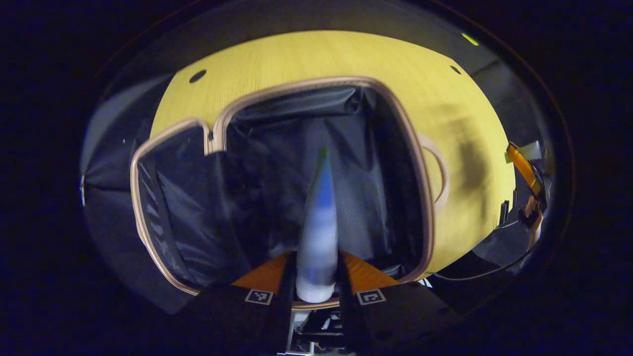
**How far away does point (303, 257) sit from the point where this was shot?**
That's 4.0in.

**the depth at point (214, 88)?**
12.3in or so.

**Could you check if point (309, 280) is closer to the camera than 3in? Reply YES or NO.**
NO.

**is point (260, 274) closer than 1in to the camera
Reply YES or NO.**
NO.

**Point (303, 275) closer than 7.1in to the lens? Reply YES or NO.**
YES.

**the depth at point (386, 70)?**
Depth: 10.0in.

**I need to know if point (285, 282) is closer than 2in to the camera. Reply YES or NO.**
NO.

